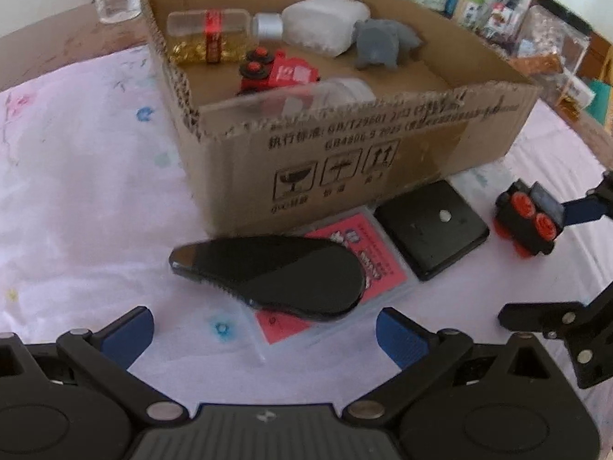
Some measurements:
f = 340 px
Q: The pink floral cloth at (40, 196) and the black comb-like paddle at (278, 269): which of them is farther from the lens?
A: The pink floral cloth.
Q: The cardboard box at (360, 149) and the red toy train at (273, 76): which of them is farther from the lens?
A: The red toy train.
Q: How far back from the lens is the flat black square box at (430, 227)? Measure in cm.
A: 18.2 cm.
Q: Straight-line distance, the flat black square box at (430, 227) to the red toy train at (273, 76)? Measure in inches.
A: 5.1 in.
